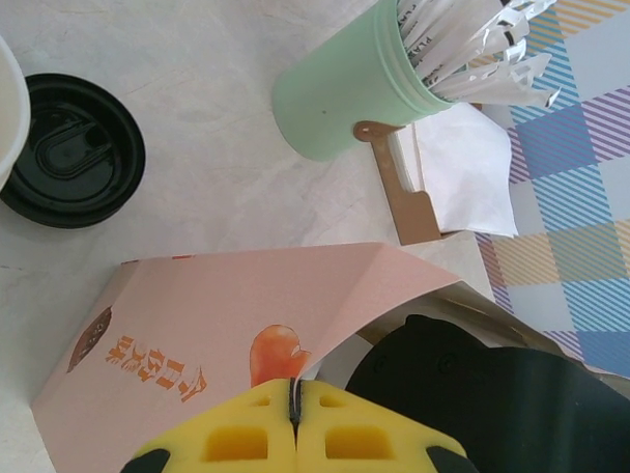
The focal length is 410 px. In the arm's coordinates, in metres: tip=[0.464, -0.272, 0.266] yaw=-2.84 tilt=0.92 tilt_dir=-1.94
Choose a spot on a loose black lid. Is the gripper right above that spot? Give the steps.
Loose black lid: pixel (72, 150)
Spot straight below the gripper: (196, 385)
Error right in the image ≈ -0.021 m
Error up in the image ≈ 0.135 m
Image right, in the arm's axes = (cos(yaw), sin(yaw)) = (cos(-2.84), sin(-2.84)) = (-0.955, -0.297)
Image up, in the arm's axes = (-sin(yaw), cos(yaw)) = (0.297, -0.955)
Move = error right × image right + error up × image up = -0.021 × (-0.955, -0.297) + 0.135 × (0.297, -0.955) = (0.060, -0.123) m
New position = tip + move = (0.464, -0.272) + (0.060, -0.123) = (0.524, -0.395) m
Length of the move = √(0.060² + (-0.123)²) = 0.137 m
Lined up (within 0.02 m)? 0.137 ≥ 0.02, so no
